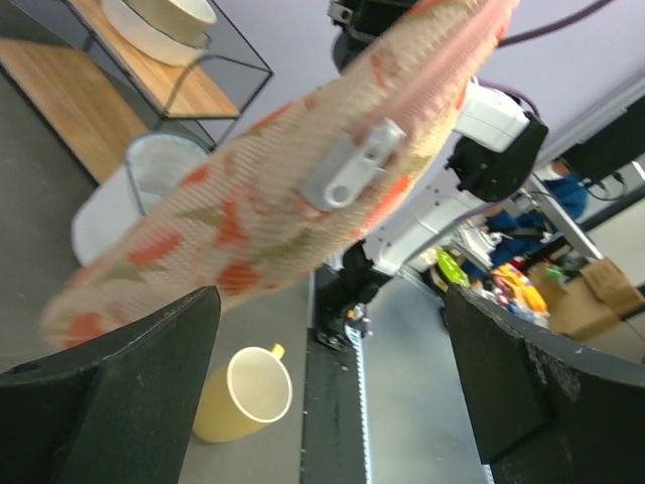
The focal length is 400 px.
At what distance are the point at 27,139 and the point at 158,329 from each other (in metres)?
0.563

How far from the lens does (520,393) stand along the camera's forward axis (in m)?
0.088

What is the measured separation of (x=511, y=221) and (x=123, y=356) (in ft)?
6.117

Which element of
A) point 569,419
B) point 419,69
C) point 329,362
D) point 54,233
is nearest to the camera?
point 569,419

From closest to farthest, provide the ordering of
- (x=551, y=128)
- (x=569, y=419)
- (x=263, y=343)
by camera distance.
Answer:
(x=569, y=419)
(x=263, y=343)
(x=551, y=128)

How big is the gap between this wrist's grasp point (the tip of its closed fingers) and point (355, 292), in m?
0.533

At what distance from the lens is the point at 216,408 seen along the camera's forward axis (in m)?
0.400

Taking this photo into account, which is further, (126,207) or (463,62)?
(126,207)

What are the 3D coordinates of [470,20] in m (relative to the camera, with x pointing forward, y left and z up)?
(0.182, -0.067, 0.104)

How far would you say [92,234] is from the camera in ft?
1.463

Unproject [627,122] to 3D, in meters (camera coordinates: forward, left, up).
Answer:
(0.891, -0.686, 0.275)

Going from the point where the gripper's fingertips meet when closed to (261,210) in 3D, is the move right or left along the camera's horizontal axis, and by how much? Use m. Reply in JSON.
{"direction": "left", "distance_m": 0.036}

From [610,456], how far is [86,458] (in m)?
0.091

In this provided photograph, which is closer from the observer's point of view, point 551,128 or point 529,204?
point 551,128

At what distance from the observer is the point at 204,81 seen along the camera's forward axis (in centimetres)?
57.9

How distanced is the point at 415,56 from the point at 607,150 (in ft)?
3.210

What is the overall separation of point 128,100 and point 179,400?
27.98 inches

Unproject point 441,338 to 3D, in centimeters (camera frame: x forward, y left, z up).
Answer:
(101.9, -29.6, -24.8)

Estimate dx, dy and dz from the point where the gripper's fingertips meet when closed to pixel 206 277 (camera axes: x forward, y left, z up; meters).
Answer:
(0.075, 0.070, -0.001)

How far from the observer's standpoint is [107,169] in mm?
557

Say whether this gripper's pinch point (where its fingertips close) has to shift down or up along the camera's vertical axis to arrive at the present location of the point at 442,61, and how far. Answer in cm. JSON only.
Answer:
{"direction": "up", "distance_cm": 10.4}

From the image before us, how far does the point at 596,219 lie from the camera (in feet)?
13.133

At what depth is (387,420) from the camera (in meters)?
0.678

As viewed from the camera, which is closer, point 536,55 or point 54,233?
point 54,233

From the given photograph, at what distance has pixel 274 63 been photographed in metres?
0.777

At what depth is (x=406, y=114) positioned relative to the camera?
18.4 cm

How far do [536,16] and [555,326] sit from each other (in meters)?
3.597
